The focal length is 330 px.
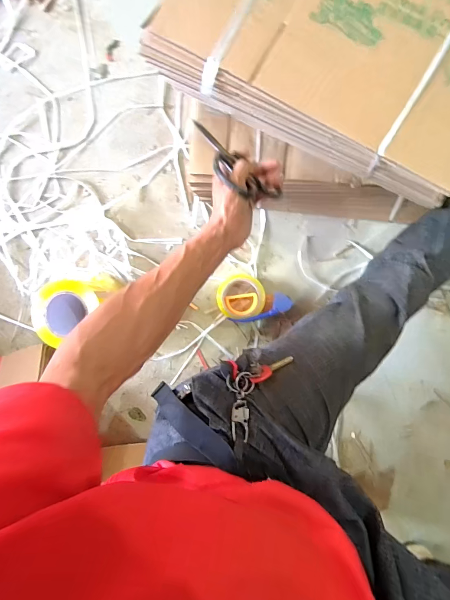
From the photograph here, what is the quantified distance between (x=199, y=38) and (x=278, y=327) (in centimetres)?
55.2

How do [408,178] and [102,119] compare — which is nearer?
[408,178]

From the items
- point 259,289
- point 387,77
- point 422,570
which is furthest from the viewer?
point 259,289

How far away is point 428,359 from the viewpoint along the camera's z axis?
75.2cm

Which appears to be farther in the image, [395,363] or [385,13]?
[395,363]

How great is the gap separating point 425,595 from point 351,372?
0.897 ft

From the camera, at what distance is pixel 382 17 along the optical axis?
1.599ft

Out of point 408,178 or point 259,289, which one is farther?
point 259,289

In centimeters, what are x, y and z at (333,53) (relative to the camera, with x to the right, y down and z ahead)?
(15.7, -35.6, 49.7)

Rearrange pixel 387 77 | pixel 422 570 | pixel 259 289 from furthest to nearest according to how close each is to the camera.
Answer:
pixel 259 289
pixel 387 77
pixel 422 570

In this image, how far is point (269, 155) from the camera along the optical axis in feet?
2.082

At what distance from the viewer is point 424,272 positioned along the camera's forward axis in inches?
21.37

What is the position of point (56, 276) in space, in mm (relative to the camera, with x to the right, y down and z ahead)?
(-406, -55, 782)

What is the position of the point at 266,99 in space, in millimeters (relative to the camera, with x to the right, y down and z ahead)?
(63, -305, 517)

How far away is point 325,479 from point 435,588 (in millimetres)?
204

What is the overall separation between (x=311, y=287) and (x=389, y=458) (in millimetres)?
435

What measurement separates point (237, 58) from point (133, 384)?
2.356 ft

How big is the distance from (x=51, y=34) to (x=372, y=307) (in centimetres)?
93.8

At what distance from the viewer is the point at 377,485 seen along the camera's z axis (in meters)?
0.749

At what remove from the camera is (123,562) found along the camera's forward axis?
0.157 meters

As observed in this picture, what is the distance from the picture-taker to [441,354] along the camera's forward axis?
74.8 cm

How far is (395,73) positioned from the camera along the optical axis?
0.482m

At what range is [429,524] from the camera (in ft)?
2.436
